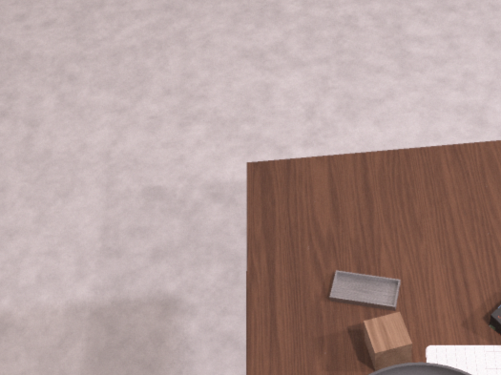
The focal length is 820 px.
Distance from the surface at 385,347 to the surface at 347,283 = 5.4 in
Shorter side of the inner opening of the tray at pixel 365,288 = 1.5 in
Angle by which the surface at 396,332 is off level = 0°
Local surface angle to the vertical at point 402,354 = 0°
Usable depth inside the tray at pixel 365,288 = 0.3 in
